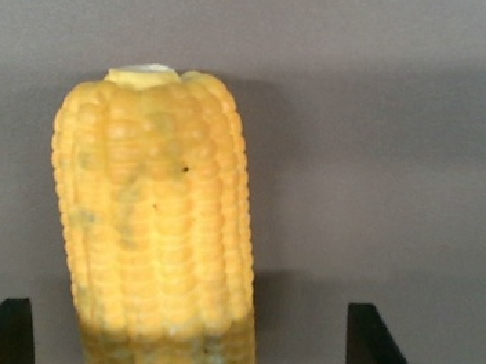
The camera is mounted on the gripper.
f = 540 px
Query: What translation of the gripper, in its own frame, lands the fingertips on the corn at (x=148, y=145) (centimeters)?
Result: left by 0.8, up by 5.9, back by 3.9
